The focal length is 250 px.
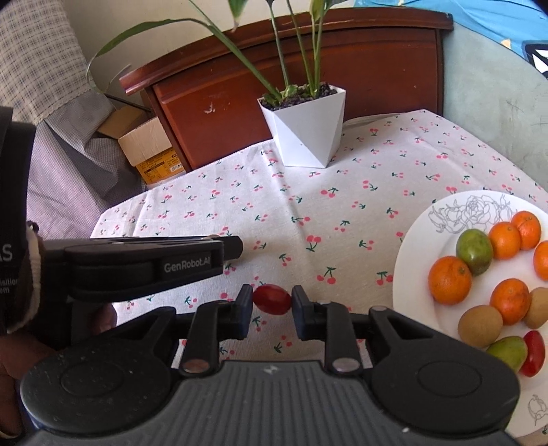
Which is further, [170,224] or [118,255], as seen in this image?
[170,224]

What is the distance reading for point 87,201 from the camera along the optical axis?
407 mm

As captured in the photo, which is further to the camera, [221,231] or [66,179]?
[66,179]

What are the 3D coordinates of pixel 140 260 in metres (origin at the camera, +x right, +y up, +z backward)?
(-0.051, -0.011, -0.090)

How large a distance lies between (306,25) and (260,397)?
1.122 ft

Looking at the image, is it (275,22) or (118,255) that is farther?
(275,22)

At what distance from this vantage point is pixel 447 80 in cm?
30.1

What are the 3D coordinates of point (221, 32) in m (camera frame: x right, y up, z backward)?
(-0.055, 0.227, -0.224)

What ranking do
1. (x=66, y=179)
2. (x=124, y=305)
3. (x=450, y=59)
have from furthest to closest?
(x=66, y=179) > (x=450, y=59) > (x=124, y=305)

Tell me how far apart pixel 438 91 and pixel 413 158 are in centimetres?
20.2

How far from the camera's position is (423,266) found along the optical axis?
0.156 meters

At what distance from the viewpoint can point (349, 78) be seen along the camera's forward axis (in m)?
0.303

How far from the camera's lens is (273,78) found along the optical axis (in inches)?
11.57

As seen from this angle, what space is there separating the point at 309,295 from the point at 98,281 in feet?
0.462

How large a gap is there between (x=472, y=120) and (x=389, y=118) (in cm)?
15.2

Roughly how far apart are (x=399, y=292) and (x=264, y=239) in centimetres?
12.7

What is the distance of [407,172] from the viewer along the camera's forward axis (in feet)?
0.803

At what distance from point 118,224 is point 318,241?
27.8 cm

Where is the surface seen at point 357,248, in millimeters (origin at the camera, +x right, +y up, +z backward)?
(71, -14, -199)

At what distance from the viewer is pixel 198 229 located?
26.9 cm

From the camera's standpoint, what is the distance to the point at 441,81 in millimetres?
305

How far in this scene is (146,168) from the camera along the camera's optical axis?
1.622 feet

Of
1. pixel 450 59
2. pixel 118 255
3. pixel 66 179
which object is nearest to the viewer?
pixel 118 255
